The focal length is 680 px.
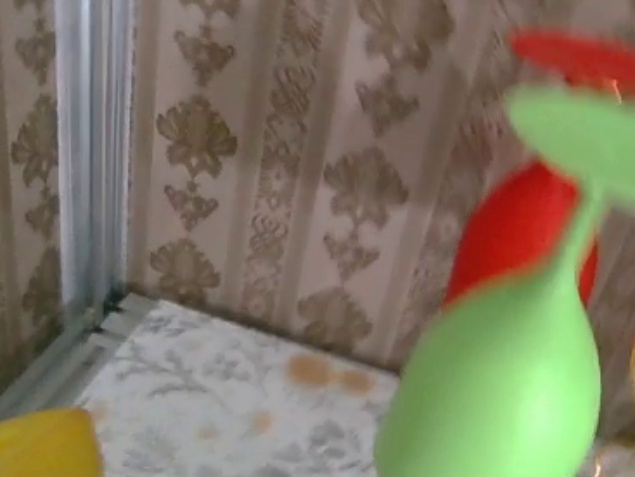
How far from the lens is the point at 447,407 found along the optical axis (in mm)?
251

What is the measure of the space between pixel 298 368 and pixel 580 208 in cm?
38.3

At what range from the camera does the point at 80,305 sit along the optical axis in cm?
59.4

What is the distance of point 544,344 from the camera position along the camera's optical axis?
0.763 ft

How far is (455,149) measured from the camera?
1.587ft

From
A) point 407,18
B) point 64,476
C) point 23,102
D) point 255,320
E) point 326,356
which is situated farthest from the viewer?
point 255,320

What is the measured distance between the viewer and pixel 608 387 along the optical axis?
55.1 centimetres

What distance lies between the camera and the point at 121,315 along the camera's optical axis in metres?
0.587

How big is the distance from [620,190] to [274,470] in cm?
37.1

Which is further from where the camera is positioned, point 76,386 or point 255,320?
point 255,320

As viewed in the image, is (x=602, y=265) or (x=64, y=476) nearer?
(x=64, y=476)

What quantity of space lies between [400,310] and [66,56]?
1.066 feet

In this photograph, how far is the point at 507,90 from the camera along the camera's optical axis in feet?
1.474

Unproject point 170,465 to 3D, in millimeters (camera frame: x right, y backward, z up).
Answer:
(-99, -478, -154)

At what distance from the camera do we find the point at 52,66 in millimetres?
488

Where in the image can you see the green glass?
[511,381]

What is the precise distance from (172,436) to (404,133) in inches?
10.71

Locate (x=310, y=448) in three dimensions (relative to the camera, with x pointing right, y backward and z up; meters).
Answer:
(-0.004, -0.506, -0.153)
